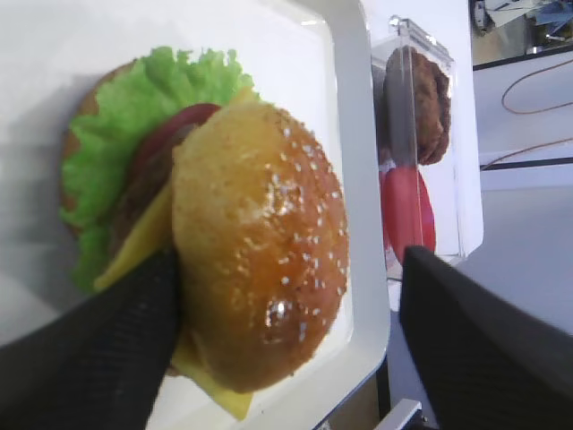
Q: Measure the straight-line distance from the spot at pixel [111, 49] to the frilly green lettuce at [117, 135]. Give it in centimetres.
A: 5 cm.
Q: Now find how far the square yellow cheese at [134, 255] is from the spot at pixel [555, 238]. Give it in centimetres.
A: 115 cm.
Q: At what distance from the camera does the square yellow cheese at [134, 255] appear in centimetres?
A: 11 cm.
